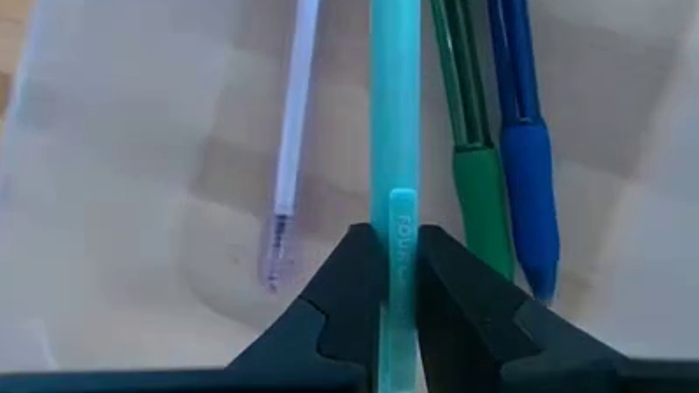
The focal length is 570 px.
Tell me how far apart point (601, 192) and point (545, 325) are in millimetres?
82

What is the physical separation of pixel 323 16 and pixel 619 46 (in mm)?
74

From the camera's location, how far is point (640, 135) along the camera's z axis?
136 mm

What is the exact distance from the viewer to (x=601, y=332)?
14.5 cm

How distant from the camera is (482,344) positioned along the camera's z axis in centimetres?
6.5

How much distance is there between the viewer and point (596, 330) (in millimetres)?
145

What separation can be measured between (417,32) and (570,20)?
0.057m

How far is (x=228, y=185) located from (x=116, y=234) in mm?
41

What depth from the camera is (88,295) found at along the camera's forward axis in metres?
0.179

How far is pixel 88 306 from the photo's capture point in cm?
17.9

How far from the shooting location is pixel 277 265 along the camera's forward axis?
0.163 metres

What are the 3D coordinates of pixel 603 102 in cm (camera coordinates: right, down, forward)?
(6.2, -2.3, 13.6)

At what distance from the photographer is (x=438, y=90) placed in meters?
0.145

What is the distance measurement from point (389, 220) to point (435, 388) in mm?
28

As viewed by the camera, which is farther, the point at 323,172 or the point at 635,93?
the point at 323,172

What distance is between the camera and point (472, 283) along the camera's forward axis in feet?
0.267

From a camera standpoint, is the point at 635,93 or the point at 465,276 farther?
the point at 635,93

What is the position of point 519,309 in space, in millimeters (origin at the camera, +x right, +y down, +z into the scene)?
(22, 14, 74)

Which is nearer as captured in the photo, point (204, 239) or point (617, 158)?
point (617, 158)

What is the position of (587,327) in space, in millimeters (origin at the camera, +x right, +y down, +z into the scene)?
(60, 33, 146)

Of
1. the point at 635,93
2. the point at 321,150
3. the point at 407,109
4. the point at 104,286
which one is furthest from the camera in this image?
the point at 104,286

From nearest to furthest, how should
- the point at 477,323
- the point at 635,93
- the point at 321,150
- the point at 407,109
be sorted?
1. the point at 477,323
2. the point at 407,109
3. the point at 635,93
4. the point at 321,150

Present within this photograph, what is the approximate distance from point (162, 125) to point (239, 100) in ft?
0.084
